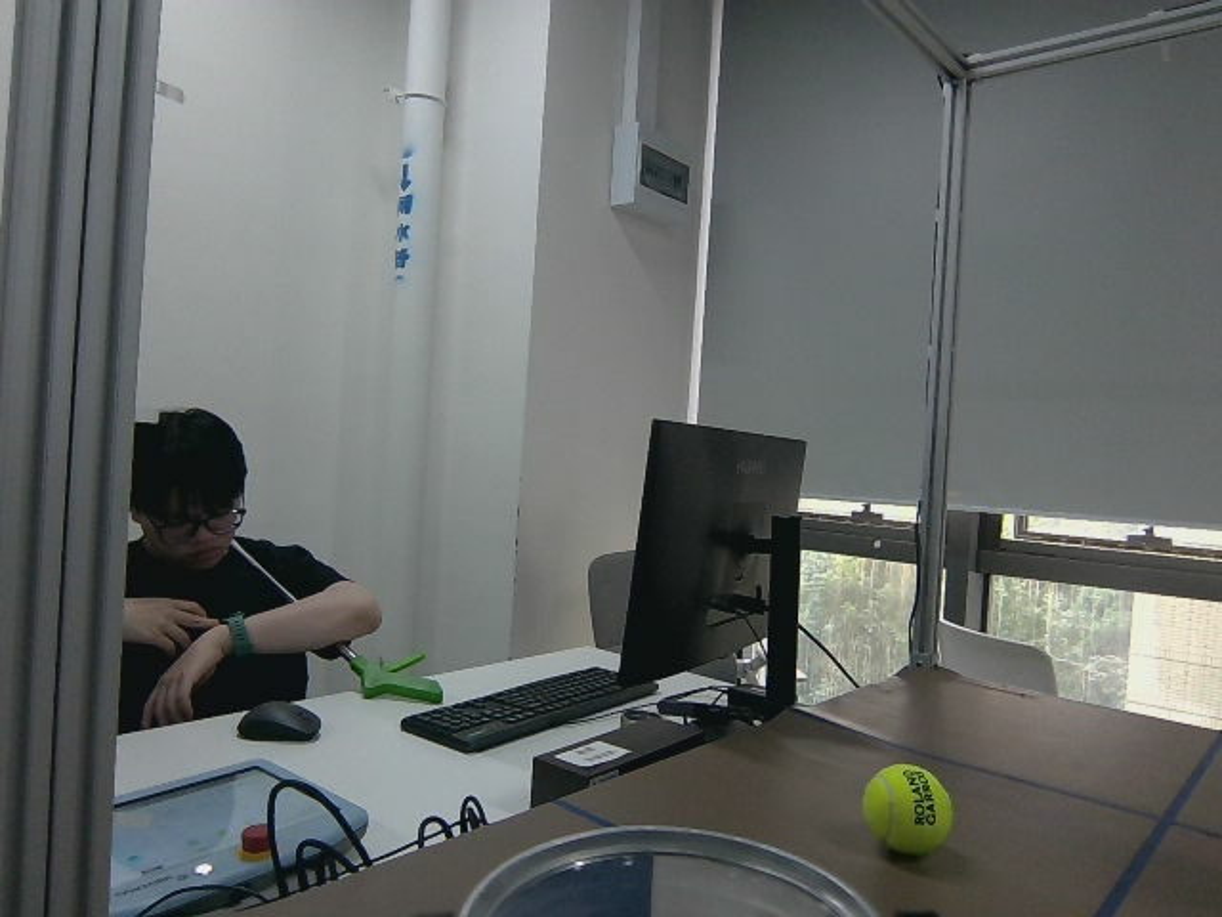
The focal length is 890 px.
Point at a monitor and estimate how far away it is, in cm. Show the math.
Position in the image: (701, 600)
Edge pixels: (708, 661), (728, 431)
Apparent span = sqrt((728 - 708)**2 + (661 - 431)**2) = 231 px
True span ~ 31.4 cm
Distance from the camera = focal length * true span / apparent span = 890 * 31.4 / 231 = 121.0 cm
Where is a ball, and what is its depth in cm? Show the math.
Position in the image: (905, 801)
Edge pixels: (879, 838), (937, 780)
Apparent span = sqrt((937 - 879)**2 + (838 - 780)**2) = 82 px
True span ~ 6.5 cm
Distance from the camera = focal length * true span / apparent span = 890 * 6.5 / 82 = 70.5 cm
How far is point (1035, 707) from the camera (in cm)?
117.0
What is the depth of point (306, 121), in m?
2.590
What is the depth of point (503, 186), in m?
2.563
